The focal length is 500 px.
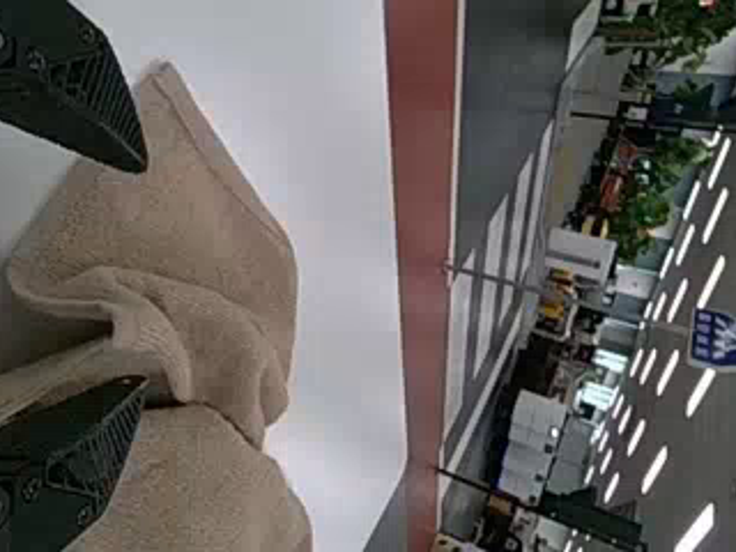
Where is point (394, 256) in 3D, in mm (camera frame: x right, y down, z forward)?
(29, -23, 578)

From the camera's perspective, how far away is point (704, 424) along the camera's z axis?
586.3cm

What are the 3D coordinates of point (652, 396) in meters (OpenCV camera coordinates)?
(4.257, 1.819, 7.761)

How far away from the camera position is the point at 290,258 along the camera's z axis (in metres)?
0.358

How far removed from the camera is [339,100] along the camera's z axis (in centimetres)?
39.1

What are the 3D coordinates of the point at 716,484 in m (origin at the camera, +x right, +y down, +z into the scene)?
(3.429, 2.058, 5.132)

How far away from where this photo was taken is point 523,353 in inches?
342.29

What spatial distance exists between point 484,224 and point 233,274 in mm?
4262

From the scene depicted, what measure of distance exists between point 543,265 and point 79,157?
319.33 inches

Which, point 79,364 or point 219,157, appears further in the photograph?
point 219,157

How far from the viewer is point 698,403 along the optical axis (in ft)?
20.601

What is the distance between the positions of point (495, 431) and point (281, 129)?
27.732ft

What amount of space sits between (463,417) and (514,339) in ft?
7.938

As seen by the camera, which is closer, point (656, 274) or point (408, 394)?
point (408, 394)

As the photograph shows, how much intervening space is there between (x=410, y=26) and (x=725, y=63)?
1012.8cm

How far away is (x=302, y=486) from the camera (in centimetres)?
52.1

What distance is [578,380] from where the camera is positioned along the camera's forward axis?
8730 mm

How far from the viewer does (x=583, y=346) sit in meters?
8.943

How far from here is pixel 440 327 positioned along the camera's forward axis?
3.980m

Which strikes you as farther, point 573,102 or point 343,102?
point 573,102

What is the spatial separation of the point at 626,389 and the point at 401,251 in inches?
291.48

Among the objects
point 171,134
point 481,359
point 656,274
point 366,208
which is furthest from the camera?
point 656,274

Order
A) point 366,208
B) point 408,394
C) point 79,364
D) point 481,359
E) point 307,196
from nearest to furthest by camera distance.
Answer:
point 79,364
point 307,196
point 366,208
point 408,394
point 481,359
